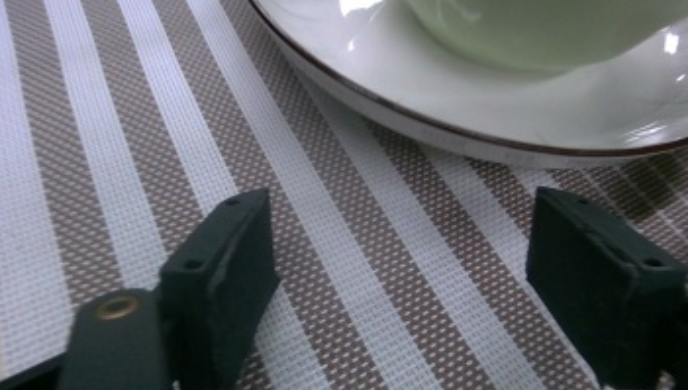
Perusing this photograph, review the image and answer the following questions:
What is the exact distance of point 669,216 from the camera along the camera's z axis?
0.432ft

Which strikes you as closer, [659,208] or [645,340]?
[645,340]

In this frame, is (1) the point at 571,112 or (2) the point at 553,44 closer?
(2) the point at 553,44

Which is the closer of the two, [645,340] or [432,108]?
[645,340]

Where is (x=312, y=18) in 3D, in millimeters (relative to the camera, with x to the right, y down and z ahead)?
(-11, -64, 154)

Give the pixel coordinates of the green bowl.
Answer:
(551,4)

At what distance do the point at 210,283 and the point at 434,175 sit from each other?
8.4cm

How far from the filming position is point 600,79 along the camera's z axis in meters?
0.162

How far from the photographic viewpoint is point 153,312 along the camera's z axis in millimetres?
63

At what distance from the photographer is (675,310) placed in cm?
6.4

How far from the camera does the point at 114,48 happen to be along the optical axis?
0.480 ft

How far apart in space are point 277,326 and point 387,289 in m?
0.029

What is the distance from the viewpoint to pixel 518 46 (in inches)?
4.82

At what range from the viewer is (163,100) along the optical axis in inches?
5.37

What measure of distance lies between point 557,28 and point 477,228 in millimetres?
59

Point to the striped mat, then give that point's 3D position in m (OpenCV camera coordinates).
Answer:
(93, 151), at (-0.072, -0.012, 0.124)

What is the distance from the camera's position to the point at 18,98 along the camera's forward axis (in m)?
0.132

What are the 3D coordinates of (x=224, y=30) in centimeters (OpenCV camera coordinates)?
(-4.4, -6.0, 15.6)

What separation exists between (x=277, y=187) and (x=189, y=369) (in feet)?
0.210
